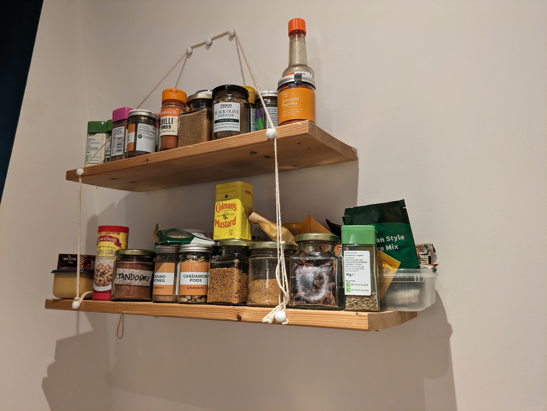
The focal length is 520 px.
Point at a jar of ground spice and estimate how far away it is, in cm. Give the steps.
Pixel: (229, 273)
Opposite edges: (223, 304), (236, 239)
Span in the image = sqrt((236 - 223)^2 + (304 - 239)^2) = 66 px
True span: about 9.2 cm
Depth = focal length * true span / span in the image = 520 * 9.2 / 66 = 72.5 cm
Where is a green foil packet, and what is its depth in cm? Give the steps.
Pixel: (387, 229)
Opposite edges: (359, 206), (419, 261)
Span in the image = sqrt((419 - 359)^2 + (261 - 206)^2) = 81 px
True span: about 10.9 cm
Depth = focal length * true span / span in the image = 520 * 10.9 / 81 = 70.0 cm
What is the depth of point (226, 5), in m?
0.999
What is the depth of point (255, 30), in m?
0.952
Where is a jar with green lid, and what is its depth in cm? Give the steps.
Pixel: (360, 268)
Opposite edges: (357, 225), (362, 310)
Span in the image = sqrt((362 - 357)^2 + (310 - 225)^2) = 85 px
True span: about 10.4 cm
Depth = focal length * true span / span in the image = 520 * 10.4 / 85 = 63.6 cm
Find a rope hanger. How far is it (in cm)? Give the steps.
Pixel: (269, 133)
Opposite edges: (197, 44), (262, 322)
Span in the image = sqrt((262 - 197)^2 + (322 - 44)^2) = 285 px
True span: about 37.0 cm
Depth = focal length * true span / span in the image = 520 * 37.0 / 285 = 67.5 cm
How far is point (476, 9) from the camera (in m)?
0.756
